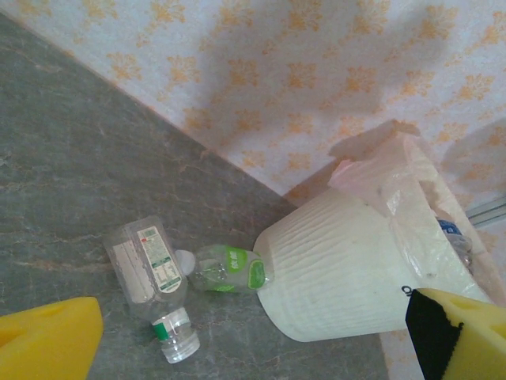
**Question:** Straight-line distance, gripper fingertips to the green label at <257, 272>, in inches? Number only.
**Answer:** 15

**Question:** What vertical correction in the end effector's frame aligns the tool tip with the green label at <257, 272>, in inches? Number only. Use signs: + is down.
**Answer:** 9

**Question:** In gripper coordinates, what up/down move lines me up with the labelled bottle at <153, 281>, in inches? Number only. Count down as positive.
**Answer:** 6

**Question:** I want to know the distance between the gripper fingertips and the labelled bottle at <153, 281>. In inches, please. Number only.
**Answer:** 11

